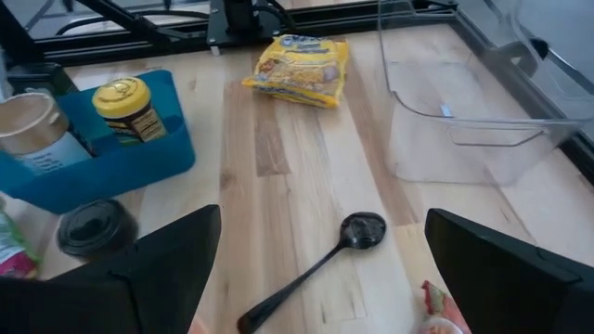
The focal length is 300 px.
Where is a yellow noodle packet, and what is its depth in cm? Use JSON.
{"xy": [299, 57], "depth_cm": 42.3}
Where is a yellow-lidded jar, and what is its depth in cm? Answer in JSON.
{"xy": [130, 106], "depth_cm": 27.8}
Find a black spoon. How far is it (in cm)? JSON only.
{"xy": [362, 230], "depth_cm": 29.5}
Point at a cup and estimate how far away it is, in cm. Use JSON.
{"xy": [33, 130], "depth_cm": 25.9}
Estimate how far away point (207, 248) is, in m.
0.094
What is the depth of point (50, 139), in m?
0.272
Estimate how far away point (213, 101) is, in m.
0.440
